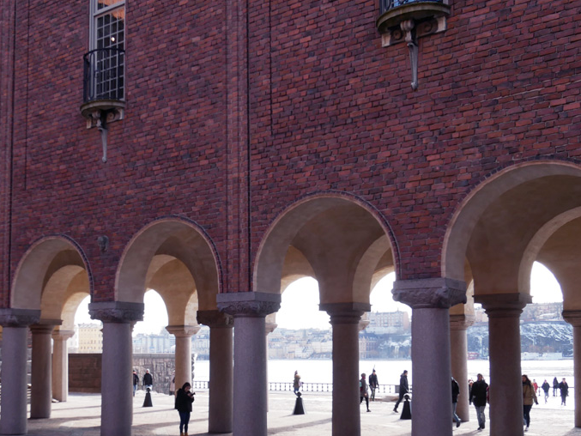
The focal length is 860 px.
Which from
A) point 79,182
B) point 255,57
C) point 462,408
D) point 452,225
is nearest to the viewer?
point 452,225

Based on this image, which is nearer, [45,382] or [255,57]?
[255,57]

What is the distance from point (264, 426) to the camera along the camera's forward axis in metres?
15.4

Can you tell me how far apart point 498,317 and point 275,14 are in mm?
7543

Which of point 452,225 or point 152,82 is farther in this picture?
point 152,82

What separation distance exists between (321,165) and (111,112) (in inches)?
227

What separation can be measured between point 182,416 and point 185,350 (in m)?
8.98

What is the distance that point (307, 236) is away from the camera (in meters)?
18.8

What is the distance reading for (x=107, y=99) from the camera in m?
17.9

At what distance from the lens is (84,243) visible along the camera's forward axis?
18496mm

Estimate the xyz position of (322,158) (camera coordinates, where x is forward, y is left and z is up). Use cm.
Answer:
(1464, -54, 102)

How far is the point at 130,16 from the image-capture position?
18.3 m

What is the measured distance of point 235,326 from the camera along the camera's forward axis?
15715 mm

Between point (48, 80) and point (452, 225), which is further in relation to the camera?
point (48, 80)

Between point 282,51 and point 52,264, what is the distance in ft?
43.1

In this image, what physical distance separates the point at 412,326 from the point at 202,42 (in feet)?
23.4

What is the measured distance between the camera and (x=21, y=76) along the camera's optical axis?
2040cm

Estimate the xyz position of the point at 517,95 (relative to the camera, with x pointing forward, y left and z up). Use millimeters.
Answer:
(12521, -3300, 1781)

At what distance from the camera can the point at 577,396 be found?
69.0ft

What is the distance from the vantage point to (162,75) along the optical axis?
17.5m

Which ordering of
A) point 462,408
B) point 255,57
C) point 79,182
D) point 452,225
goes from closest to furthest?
point 452,225 < point 255,57 < point 79,182 < point 462,408

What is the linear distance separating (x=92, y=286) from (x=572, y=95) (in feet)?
35.1

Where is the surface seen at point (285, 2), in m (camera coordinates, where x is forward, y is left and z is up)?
(15.57, 0.09, 3.91)
